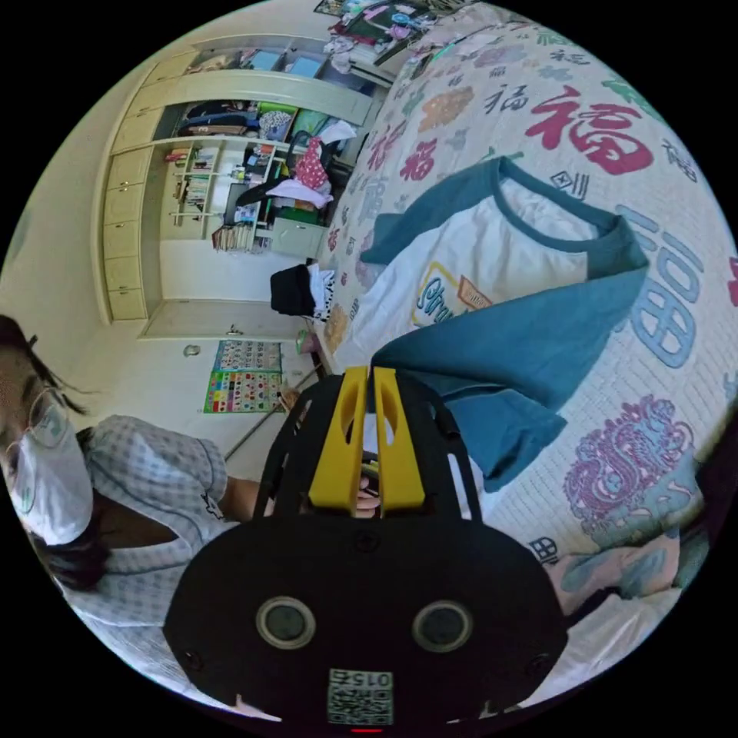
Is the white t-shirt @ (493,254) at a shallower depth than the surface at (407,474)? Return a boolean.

false

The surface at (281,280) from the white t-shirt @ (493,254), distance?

Looks like 66.3 cm.

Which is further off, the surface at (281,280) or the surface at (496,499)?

The surface at (281,280).

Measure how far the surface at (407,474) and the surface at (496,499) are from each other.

My estimate is 23.2 cm.

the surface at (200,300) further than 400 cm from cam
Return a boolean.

false

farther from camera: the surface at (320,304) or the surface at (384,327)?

The surface at (320,304) is more distant.

